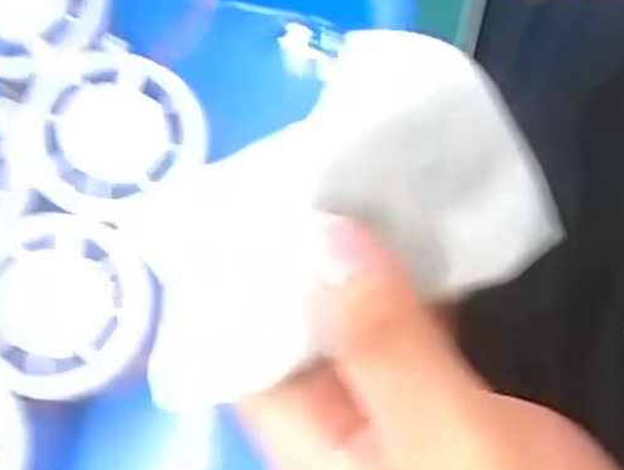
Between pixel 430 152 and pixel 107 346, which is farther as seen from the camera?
pixel 107 346

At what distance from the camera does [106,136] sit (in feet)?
0.830

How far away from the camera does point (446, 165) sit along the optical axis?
0.217 metres

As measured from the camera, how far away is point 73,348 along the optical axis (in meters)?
0.239

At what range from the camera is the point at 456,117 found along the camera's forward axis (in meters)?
0.215

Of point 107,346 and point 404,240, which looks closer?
point 404,240

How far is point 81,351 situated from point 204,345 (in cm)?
4.1

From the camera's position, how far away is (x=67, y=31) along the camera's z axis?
0.264 meters

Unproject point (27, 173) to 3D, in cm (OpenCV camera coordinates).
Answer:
(-9.2, -2.0, 25.0)

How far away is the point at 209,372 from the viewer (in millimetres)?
226

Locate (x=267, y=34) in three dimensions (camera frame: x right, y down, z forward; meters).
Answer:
(-0.019, -0.086, 0.333)

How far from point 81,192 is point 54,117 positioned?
0.026 m

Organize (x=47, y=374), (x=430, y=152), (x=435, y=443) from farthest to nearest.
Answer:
1. (x=47, y=374)
2. (x=430, y=152)
3. (x=435, y=443)

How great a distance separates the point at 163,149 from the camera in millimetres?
256

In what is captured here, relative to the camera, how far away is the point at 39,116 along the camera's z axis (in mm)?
252

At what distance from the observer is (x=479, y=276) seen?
0.752 feet

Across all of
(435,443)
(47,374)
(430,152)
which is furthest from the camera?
(47,374)

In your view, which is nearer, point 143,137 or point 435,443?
point 435,443

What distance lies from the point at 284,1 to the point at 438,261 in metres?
0.150

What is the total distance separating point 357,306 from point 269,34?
191 mm

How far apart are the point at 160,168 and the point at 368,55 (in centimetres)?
7.9

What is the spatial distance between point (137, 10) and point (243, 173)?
0.149 m

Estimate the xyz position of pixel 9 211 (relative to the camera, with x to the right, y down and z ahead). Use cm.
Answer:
(-9.7, -0.7, 24.9)
